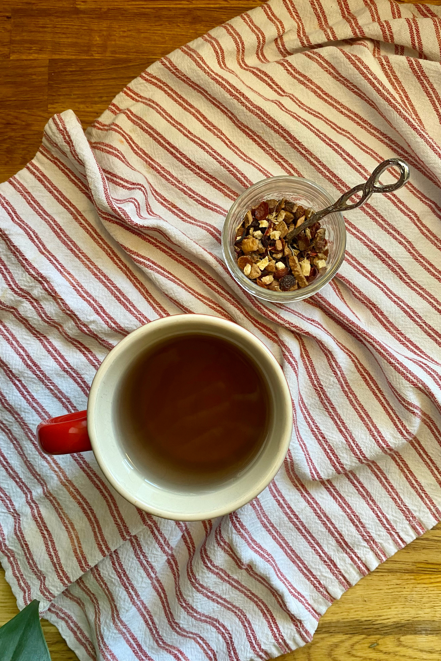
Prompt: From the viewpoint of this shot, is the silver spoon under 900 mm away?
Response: yes

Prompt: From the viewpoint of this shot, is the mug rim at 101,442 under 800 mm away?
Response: yes

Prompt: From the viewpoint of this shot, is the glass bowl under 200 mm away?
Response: no

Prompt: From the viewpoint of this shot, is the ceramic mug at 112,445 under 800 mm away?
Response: yes

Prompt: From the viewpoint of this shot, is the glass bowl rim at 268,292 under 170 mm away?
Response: no

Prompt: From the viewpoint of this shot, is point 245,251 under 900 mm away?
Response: yes

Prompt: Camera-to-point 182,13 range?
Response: 433 mm

